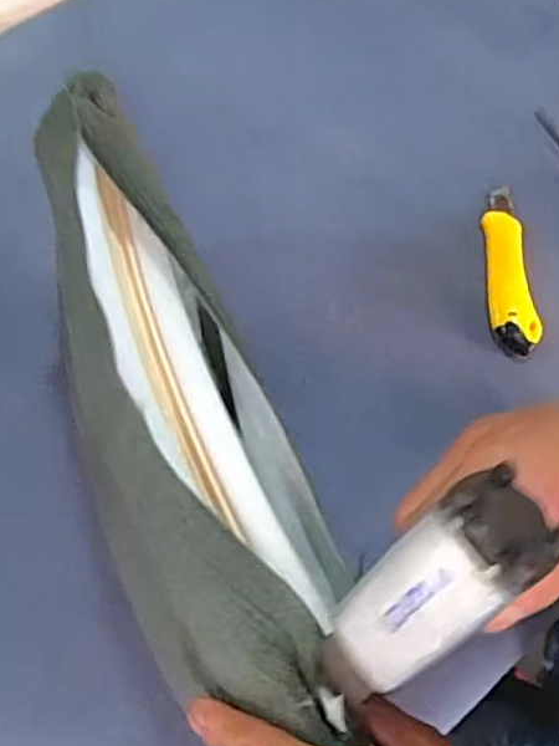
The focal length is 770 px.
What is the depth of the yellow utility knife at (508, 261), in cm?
65.6
